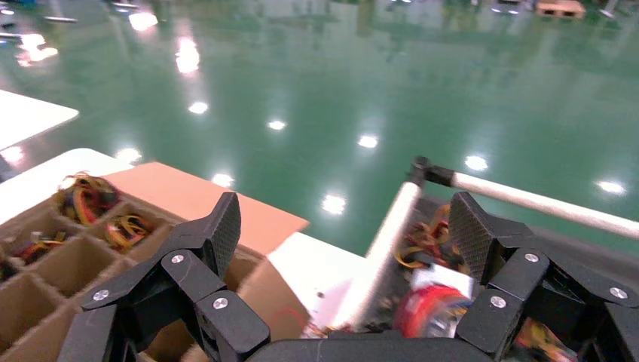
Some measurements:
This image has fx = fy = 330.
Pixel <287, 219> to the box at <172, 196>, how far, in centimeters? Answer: 20.6 cm.
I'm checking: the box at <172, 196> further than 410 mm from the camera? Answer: Yep.
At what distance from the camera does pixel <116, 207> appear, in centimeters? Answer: 54.0 cm.
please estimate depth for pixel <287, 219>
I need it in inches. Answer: 21.3 in.
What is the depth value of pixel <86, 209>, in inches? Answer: 21.1 in.
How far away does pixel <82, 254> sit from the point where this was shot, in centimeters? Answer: 50.1 cm.
